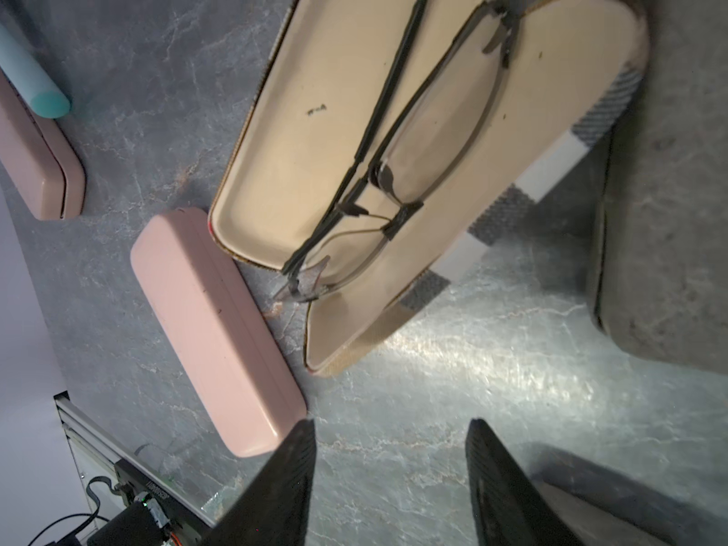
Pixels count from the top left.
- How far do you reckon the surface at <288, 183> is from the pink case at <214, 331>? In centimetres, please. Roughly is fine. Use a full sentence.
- The vector from the surface at <288, 183> to the pink case at <214, 331> has a length of 11 centimetres.
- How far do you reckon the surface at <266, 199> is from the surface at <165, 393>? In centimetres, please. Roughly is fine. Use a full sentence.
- The vector from the surface at <266, 199> to the surface at <165, 393> has a length of 28 centimetres.
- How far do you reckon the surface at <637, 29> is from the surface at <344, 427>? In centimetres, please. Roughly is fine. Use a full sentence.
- The vector from the surface at <637, 29> to the surface at <344, 427> has a length of 22 centimetres.
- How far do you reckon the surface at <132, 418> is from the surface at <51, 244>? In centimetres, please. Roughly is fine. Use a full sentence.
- The vector from the surface at <132, 418> to the surface at <51, 244> has a length of 21 centimetres.
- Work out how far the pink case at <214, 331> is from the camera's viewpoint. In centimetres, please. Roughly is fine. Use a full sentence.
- The distance from the camera to the pink case at <214, 331> is 20 centimetres.
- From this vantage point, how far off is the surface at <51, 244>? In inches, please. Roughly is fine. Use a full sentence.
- In this image, the depth of the surface at <51, 244> is roughly 15 inches.
